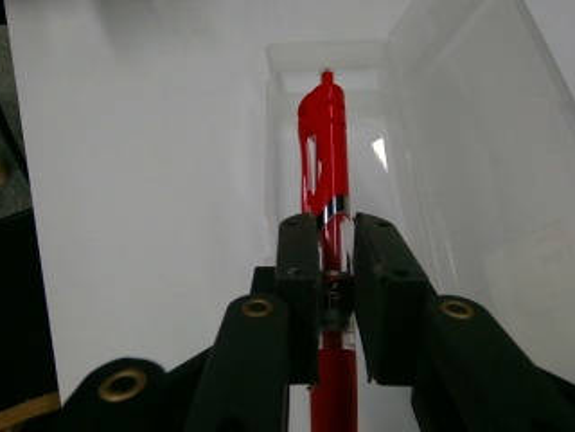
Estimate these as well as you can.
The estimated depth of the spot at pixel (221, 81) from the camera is 25.1cm.
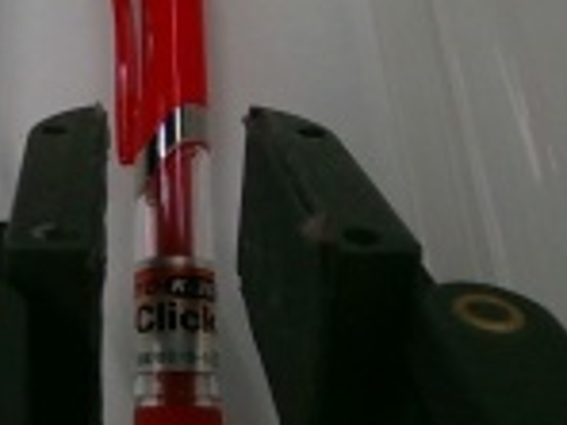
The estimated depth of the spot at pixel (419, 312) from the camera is 7.4cm.
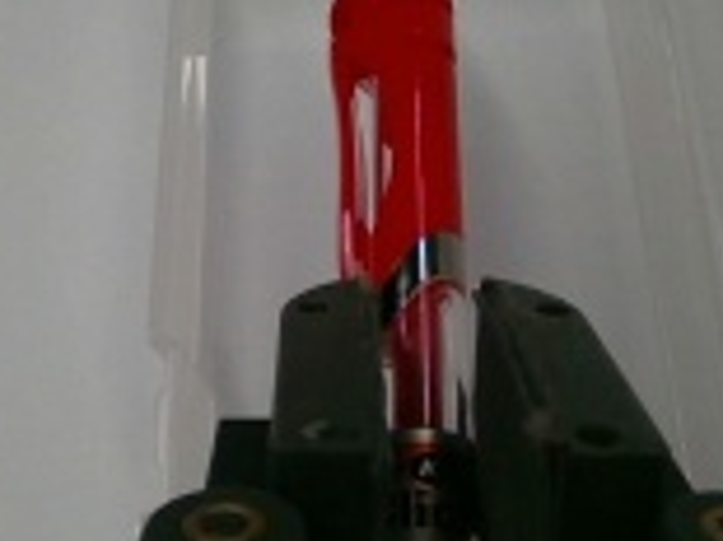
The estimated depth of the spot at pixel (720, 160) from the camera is 15.9cm.
